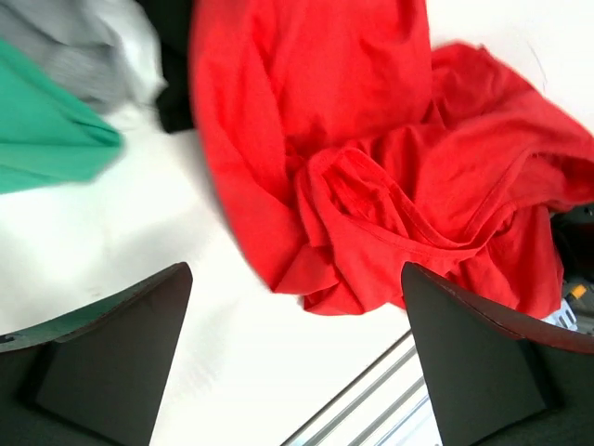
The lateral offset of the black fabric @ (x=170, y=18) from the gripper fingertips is 84 mm left.
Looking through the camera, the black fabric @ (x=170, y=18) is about 238 mm away.
